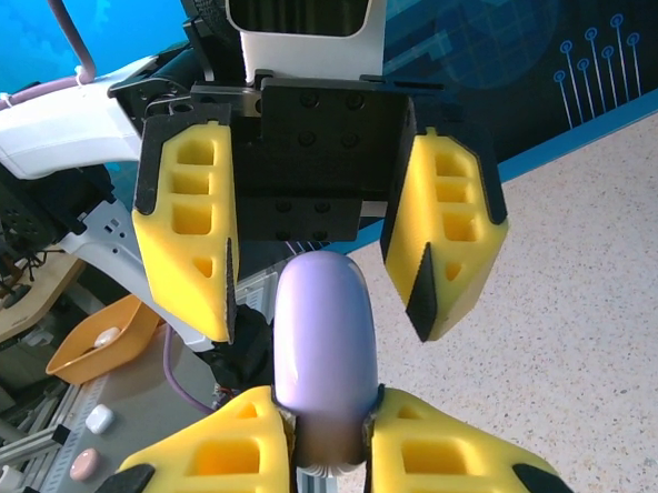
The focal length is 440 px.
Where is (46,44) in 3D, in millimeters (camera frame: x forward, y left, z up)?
(640, 419, 299)

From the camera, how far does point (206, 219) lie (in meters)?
0.121

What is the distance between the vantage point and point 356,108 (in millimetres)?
157

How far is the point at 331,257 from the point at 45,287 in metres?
1.865

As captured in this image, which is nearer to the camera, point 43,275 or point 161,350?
point 161,350

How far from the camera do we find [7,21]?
622mm

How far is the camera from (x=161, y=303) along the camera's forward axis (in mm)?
119

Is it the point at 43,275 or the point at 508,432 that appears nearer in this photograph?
the point at 508,432

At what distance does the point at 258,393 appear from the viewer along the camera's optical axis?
85 millimetres

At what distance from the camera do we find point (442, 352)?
20.57 inches

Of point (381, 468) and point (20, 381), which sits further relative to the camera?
point (20, 381)

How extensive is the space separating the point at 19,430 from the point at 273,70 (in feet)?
10.828

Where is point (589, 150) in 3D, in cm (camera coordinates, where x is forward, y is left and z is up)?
(66.4, -39.7, 14.6)

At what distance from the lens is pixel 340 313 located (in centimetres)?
8.1

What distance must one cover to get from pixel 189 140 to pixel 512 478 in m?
0.118

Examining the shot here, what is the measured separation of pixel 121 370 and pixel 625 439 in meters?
0.847

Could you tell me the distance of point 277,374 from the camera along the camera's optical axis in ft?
0.267

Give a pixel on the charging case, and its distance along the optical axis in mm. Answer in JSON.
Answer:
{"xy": [326, 330], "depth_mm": 79}
